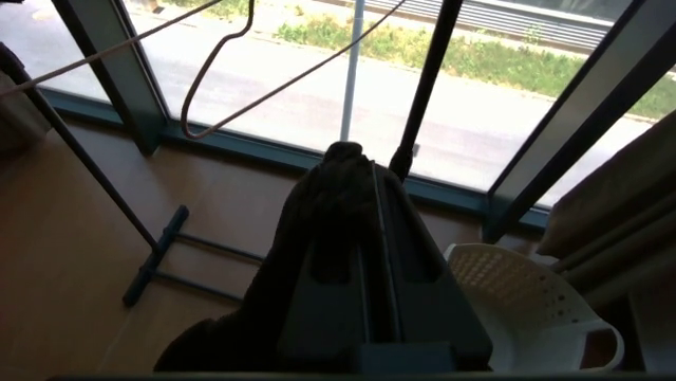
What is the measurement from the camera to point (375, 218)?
0.276ft

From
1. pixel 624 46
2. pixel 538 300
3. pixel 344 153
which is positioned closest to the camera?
pixel 344 153

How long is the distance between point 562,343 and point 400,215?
628 millimetres

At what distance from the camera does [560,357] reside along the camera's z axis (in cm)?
54.4

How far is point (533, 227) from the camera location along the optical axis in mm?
722

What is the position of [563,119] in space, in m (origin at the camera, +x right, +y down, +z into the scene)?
(0.336, -0.106, 0.499)

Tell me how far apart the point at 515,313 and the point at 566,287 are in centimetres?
10.8

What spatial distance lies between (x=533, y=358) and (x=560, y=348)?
0.152ft

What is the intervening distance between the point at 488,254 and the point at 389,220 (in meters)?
0.576

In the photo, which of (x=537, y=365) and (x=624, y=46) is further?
(x=537, y=365)

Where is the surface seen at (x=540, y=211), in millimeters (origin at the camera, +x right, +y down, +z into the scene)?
(441, 43, 732)

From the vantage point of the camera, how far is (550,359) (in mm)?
552

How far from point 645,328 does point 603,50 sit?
1.619 ft

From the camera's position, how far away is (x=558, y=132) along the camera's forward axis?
0.506 metres

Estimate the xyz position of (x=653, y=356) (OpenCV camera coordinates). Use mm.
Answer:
(550, 286, 584)

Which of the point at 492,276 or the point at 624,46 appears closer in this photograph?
the point at 624,46

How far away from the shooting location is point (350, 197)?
86 mm

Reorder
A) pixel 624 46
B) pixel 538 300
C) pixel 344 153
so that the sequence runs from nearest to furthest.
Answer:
pixel 344 153 → pixel 624 46 → pixel 538 300

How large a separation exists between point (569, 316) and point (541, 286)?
0.196 feet

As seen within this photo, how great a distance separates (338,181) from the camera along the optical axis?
0.090 m

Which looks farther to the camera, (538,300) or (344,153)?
(538,300)

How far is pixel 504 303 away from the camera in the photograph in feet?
2.050

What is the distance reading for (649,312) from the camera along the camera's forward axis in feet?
1.953
